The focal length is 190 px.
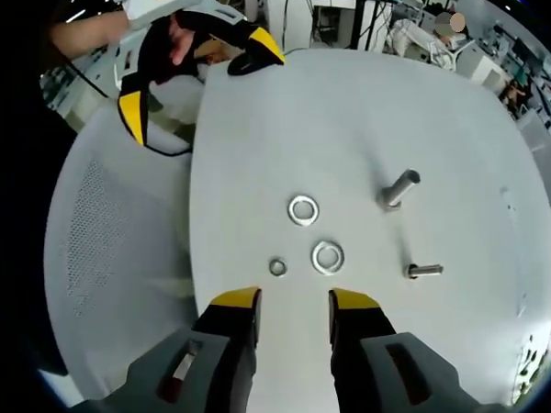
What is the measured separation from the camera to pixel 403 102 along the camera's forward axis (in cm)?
27.3

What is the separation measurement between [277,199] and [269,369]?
0.652 feet

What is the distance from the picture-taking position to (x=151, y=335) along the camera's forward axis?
0.509 ft

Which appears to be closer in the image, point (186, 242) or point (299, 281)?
point (299, 281)

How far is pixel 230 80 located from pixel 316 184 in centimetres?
28.5

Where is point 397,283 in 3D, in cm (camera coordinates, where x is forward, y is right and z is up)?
(17.7, 13.6, -8.8)

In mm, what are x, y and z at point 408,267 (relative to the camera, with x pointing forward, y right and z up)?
(179, 152, -72)

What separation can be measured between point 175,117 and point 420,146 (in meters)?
1.00

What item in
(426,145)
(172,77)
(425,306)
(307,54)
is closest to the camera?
(425,306)

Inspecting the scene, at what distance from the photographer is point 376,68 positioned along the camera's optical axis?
0.32m

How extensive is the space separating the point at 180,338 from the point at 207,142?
265mm

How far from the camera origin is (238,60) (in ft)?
1.01

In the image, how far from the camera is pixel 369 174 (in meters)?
0.23

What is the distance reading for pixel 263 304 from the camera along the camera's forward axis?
0.611ft

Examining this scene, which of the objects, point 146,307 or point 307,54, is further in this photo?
point 307,54

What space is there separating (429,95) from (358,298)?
47.1 centimetres

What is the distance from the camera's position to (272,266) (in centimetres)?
20.0

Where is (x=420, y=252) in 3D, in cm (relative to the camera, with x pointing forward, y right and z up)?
(18.5, 17.5, -5.8)

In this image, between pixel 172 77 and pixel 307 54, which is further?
pixel 172 77

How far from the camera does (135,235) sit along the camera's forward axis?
18.1 centimetres

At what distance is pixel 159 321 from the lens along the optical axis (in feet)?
0.57

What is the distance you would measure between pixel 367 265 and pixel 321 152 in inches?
5.96

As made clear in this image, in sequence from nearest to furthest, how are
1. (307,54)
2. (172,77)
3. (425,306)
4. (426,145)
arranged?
1. (425,306)
2. (426,145)
3. (307,54)
4. (172,77)
